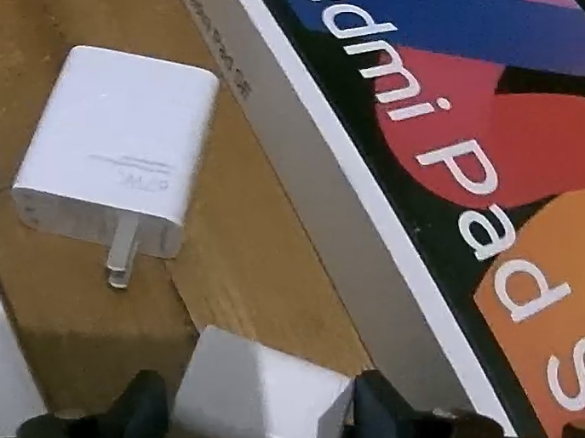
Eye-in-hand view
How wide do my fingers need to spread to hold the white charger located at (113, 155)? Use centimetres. 5.1 centimetres
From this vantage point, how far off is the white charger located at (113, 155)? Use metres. 0.185 metres
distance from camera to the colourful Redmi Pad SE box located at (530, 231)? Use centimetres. 18.1 centimetres
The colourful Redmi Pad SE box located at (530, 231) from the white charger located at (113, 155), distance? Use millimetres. 127 millimetres
